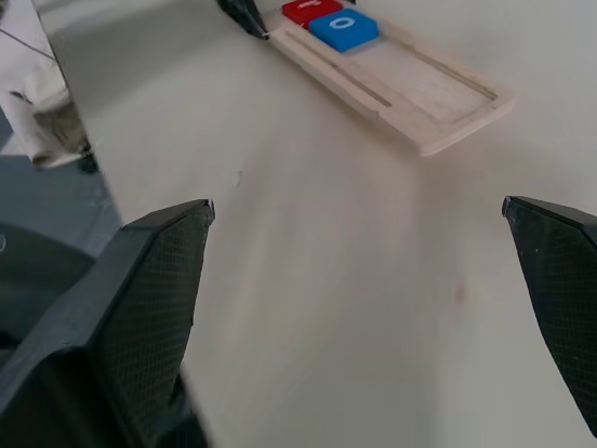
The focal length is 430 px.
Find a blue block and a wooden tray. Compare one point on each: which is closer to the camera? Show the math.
Blue block: pixel (344, 28), depth ≈ 27.1 cm
Wooden tray: pixel (395, 79), depth ≈ 23.8 cm
Depths: 23.8 < 27.1
Answer: wooden tray
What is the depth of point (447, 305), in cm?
16.3
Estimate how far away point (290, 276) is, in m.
0.181
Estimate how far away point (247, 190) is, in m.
0.214
